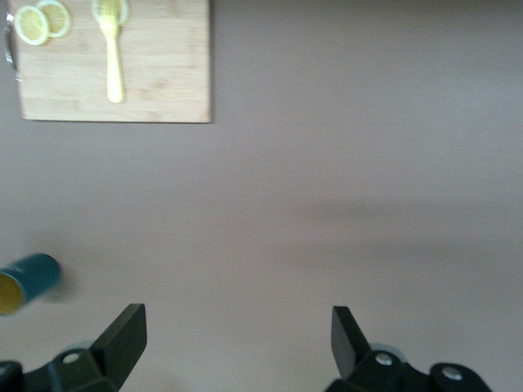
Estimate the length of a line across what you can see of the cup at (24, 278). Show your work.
Real size ≈ 8.0 cm
Edges: (16, 260), (34, 299)
Size in the image = √((34 - 16)² + (299 - 260)²) = 43 px
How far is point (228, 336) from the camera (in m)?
0.636
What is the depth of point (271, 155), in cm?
57.1
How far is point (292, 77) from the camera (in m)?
0.546
